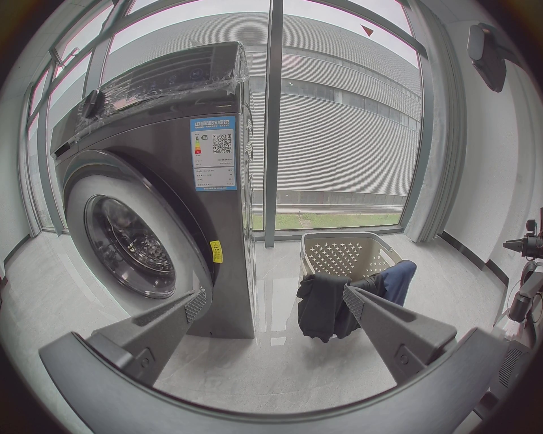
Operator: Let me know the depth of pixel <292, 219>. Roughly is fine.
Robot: 116 cm
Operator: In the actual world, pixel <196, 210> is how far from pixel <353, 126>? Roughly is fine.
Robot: 117 cm
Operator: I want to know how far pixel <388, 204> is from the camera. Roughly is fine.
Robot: 120 cm
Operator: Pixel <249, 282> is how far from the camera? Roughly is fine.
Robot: 34 cm
